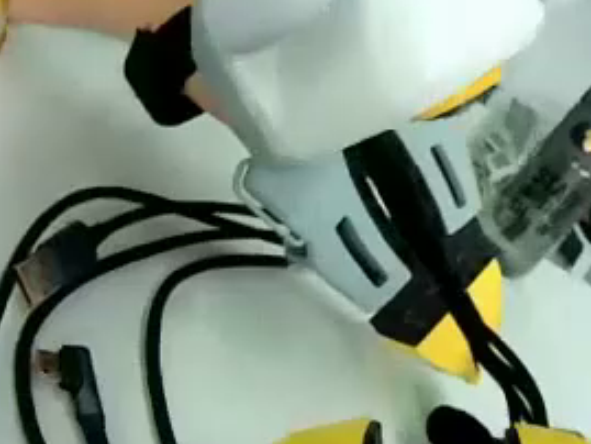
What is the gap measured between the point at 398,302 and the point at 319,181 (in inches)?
2.09

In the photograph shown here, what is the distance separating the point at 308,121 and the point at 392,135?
6.0 cm

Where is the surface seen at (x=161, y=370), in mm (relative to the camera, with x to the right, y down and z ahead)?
(-44, 44, 135)

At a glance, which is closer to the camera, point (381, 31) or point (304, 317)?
point (381, 31)

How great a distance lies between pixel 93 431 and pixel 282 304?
0.341ft

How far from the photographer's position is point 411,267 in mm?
164

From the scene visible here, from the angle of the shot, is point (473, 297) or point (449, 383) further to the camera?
point (449, 383)

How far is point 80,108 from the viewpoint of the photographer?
212mm

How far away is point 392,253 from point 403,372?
6.9 cm

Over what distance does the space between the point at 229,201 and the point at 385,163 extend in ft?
0.319

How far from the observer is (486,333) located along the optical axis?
179 millimetres

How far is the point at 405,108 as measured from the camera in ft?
0.295

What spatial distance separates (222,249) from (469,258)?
0.340ft

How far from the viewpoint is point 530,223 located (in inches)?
13.66

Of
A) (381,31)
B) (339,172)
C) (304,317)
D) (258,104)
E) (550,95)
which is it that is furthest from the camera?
(550,95)

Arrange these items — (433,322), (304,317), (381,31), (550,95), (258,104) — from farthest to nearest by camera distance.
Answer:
(550,95) > (304,317) > (433,322) > (258,104) > (381,31)

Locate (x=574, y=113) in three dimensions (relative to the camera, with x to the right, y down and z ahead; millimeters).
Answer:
(228, -93, 328)

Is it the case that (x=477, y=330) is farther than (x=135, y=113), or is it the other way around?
(x=135, y=113)

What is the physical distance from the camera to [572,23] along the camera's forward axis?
3.795m

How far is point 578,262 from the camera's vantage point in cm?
180.3

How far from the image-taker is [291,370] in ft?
0.542

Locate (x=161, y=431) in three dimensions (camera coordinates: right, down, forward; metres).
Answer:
(-0.041, 0.057, 0.118)

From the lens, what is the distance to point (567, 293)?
1.452 ft
